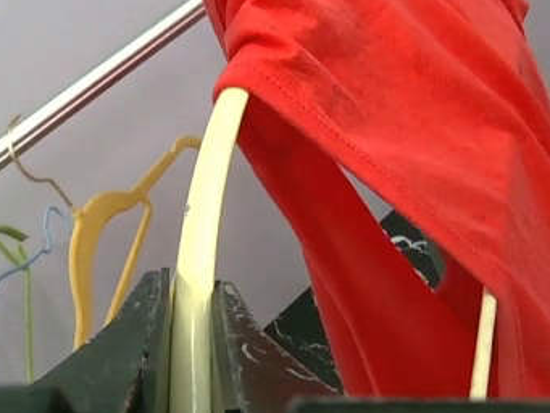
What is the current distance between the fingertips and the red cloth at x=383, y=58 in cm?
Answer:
11.3 centimetres
